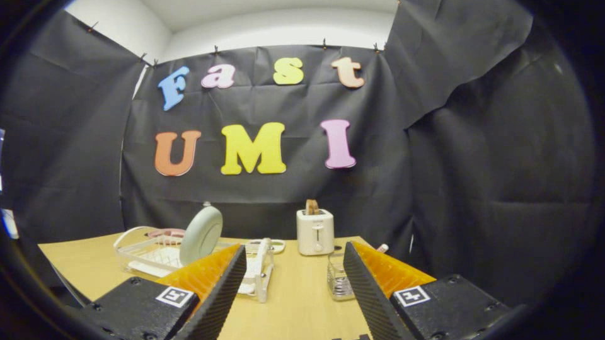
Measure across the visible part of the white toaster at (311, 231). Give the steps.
Actual size ≈ 12.1 cm
Endpoints: (296, 232), (332, 231)
Apparent size = √((332 − 296)² + (232 − 231)²) = 36 px
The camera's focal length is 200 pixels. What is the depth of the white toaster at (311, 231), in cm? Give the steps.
Depth = focal length × actual size ÷ apparent size = 200 × 12.1 ÷ 36 = 67.2 cm
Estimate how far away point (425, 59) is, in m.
0.694
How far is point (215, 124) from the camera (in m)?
1.071
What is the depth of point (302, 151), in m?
1.078
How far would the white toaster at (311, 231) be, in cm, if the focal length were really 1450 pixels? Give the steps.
Depth = focal length × actual size ÷ apparent size = 1450 × 12.1 ÷ 36 = 487.4 cm
